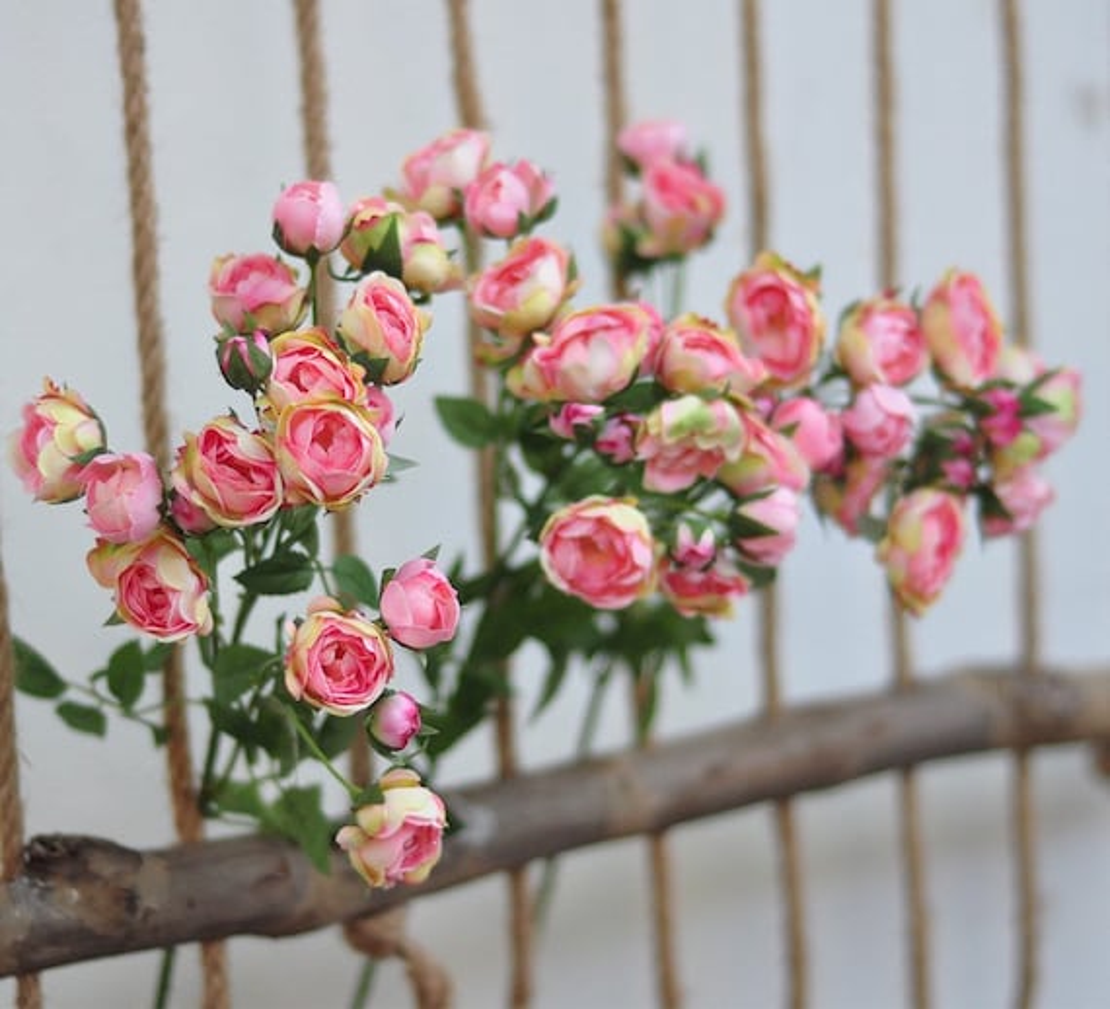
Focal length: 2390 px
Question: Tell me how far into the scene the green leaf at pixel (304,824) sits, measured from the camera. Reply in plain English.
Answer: That's 768 mm.

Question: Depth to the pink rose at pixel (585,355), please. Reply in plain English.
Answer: Approximately 716 mm.

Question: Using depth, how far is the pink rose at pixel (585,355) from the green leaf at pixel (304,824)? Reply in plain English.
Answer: Roughly 180 mm in a straight line.

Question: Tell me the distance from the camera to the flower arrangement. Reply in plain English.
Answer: The depth is 790 mm.

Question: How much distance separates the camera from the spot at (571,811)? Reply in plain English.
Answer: I'd estimate 860 mm.

